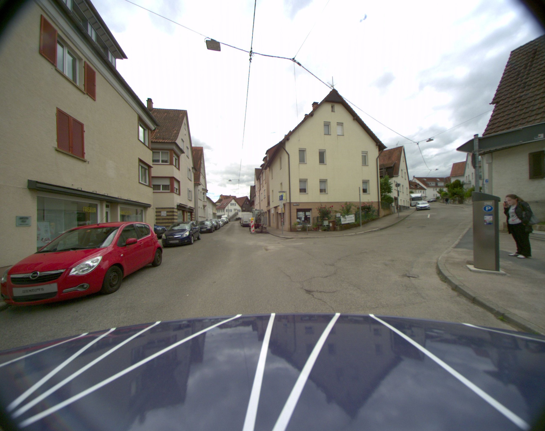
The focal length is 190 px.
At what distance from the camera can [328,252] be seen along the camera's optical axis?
27.2ft

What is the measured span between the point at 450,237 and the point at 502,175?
11.5ft

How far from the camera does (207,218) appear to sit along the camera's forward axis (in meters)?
41.5

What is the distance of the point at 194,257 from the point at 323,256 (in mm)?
5428

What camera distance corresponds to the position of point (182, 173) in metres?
23.1

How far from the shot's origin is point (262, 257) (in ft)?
25.0

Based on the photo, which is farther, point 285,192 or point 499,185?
point 285,192

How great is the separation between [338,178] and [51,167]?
19.4 m

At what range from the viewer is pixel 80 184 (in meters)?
7.97

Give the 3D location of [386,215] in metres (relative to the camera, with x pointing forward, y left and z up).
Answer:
(22.39, -13.28, 0.24)

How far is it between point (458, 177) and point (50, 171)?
259 feet

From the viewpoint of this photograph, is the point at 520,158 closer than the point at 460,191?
Yes

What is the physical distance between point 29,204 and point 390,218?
25.7m

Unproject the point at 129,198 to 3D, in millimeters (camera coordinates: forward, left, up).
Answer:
(11556, 8712, 1131)

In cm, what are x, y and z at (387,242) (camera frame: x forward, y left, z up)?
(972, -579, -126)

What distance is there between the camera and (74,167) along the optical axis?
25.3 ft

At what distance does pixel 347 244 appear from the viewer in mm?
9855

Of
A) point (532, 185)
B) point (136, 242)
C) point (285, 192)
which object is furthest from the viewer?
point (285, 192)

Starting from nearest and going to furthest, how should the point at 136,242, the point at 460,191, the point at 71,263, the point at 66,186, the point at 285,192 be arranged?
the point at 71,263, the point at 136,242, the point at 66,186, the point at 285,192, the point at 460,191

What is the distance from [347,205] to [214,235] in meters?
13.0

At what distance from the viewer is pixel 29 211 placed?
5974mm

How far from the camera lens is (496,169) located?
29.9ft

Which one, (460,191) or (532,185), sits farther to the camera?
(460,191)
